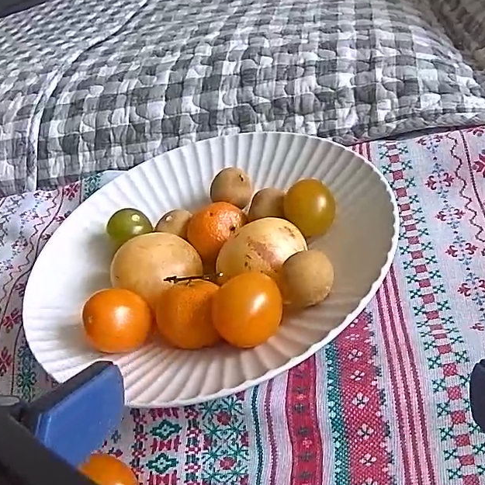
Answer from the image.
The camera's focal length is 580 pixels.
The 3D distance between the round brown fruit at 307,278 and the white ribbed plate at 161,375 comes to 0.082 m.
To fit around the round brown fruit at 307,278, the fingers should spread 0.024 m.
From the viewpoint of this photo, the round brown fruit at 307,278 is 0.264 m away.
